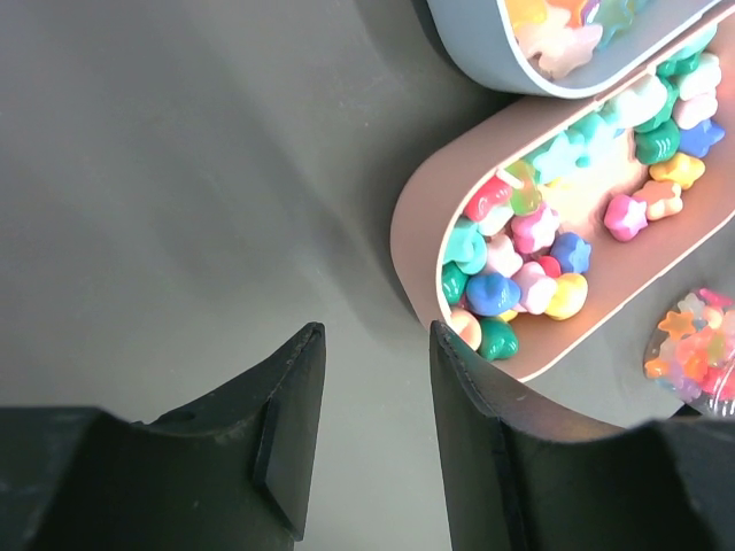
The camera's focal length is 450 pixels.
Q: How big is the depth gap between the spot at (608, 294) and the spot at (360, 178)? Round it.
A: 0.04 metres
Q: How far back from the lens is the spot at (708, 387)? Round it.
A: 0.29 metres
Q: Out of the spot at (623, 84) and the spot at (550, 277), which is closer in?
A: The spot at (623, 84)
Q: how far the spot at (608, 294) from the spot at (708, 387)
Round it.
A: 0.15 metres
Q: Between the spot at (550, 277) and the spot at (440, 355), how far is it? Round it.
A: 0.10 metres
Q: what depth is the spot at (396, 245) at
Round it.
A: 0.17 metres
